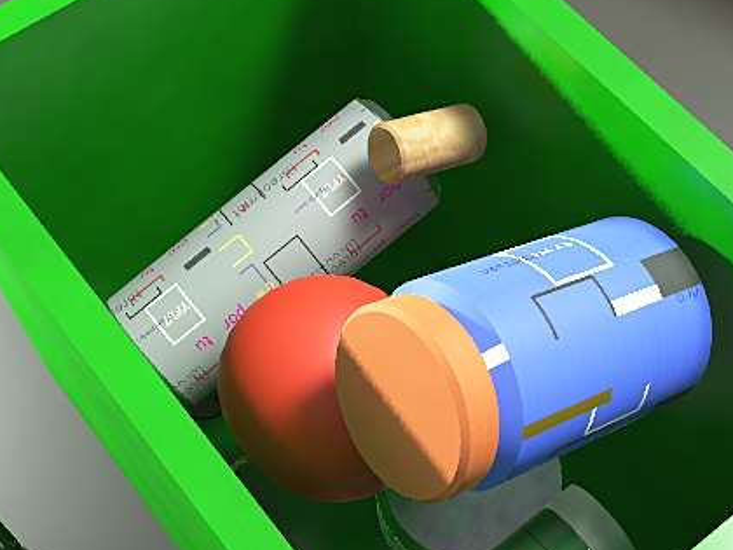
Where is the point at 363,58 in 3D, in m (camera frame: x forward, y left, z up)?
(0.569, 0.001, 0.097)

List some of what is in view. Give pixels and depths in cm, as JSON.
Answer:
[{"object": "can", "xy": [267, 247], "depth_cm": 47.3}, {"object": "jar", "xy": [520, 357], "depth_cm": 35.5}]

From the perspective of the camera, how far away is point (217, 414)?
59.2 cm

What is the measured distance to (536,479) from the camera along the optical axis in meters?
0.534

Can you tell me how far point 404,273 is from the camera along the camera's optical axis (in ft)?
2.069

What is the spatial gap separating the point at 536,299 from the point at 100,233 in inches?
9.33

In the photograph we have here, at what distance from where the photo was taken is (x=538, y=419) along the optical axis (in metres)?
0.359

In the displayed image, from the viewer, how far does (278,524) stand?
0.565 metres

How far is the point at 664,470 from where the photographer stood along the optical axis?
54.4cm

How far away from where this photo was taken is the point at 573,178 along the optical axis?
1.526ft

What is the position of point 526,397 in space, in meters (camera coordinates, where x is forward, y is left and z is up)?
(0.355, -0.046, -0.035)

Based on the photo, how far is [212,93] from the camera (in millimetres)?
520
